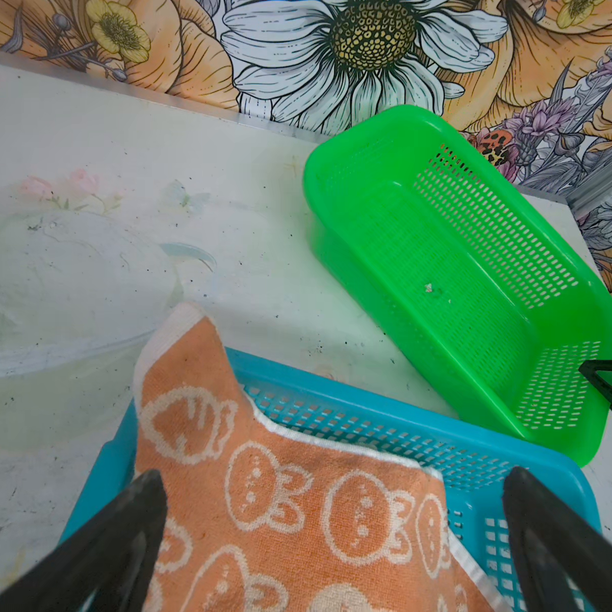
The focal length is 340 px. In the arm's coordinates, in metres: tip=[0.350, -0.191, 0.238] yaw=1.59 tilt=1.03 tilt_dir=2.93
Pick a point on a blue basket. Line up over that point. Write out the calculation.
Blue basket: pixel (313, 404)
Spot straight below the gripper: (244, 501)
Gap right in the picture ~ 0.036 m
Gap up in the picture ~ 0.054 m
Picture right, in the arm's axes = (cos(yaw), sin(yaw)) = (cos(1.59), sin(1.59)) = (-0.019, 1.000)
Picture up, in the arm's axes = (-sin(yaw), cos(yaw)) = (-1.000, -0.019)
Move = gap right * picture right + gap up * picture up = 0.036 * (-0.019, 1.000) + 0.054 * (-1.000, -0.019) = (-0.055, 0.035) m
New position = tip + move = (0.350, -0.191) + (-0.055, 0.035) = (0.295, -0.156) m
Distance to move = sqrt((-0.055)**2 + 0.035**2) = 0.065 m
Lined up before moving (within 0.02 m)? 0.065 >= 0.02, so no
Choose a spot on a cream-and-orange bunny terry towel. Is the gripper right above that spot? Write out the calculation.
Cream-and-orange bunny terry towel: pixel (306, 524)
Spot straight below the gripper: (244, 501)
Gap right in the picture ~ 0.040 m
Gap up in the picture ~ -0.012 m
Picture right, in the arm's axes = (cos(yaw), sin(yaw)) = (cos(1.59), sin(1.59)) = (-0.019, 1.000)
Picture up, in the arm's axes = (-sin(yaw), cos(yaw)) = (-1.000, -0.019)
Move = gap right * picture right + gap up * picture up = 0.040 * (-0.019, 1.000) + (-0.012) * (-1.000, -0.019) = (0.011, 0.040) m
New position = tip + move = (0.350, -0.191) + (0.011, 0.040) = (0.361, -0.151) m
Distance to move = sqrt(0.011**2 + 0.040**2) = 0.041 m
Lined up (within 0.02 m)? 0.041 >= 0.02, so no
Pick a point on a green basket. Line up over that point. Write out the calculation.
Green basket: pixel (493, 307)
Spot straight below the gripper: (244, 501)
Gap right in the picture ~ 0.325 m
Gap up in the picture ~ 0.223 m
Picture right, in the arm's axes = (cos(yaw), sin(yaw)) = (cos(1.59), sin(1.59)) = (-0.019, 1.000)
Picture up, in the arm's axes = (-sin(yaw), cos(yaw)) = (-1.000, -0.019)
Move = gap right * picture right + gap up * picture up = 0.325 * (-0.019, 1.000) + 0.223 * (-1.000, -0.019) = (-0.229, 0.321) m
New position = tip + move = (0.350, -0.191) + (-0.229, 0.321) = (0.121, 0.130) m
Distance to move = sqrt((-0.229)**2 + 0.321**2) = 0.394 m
Lined up before moving (within 0.02 m)? 0.394 >= 0.02, so no
